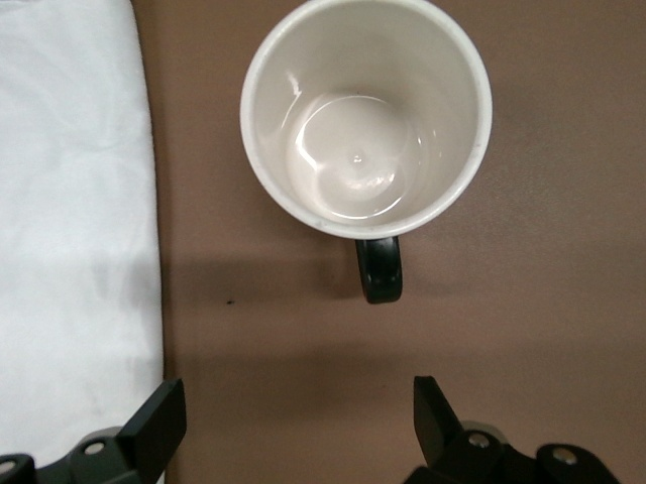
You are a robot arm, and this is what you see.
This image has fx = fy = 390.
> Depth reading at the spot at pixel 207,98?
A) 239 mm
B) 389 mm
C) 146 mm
A)
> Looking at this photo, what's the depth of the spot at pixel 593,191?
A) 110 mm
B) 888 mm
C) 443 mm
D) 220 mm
D)
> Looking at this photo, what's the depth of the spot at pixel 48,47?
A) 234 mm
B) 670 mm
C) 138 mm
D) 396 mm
A)
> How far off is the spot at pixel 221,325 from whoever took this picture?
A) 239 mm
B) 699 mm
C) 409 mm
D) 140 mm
A)
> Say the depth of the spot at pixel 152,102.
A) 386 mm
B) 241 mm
B)
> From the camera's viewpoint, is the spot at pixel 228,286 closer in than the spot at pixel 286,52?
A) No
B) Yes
A)
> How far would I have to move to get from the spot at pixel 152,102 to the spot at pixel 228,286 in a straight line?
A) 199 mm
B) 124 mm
B)
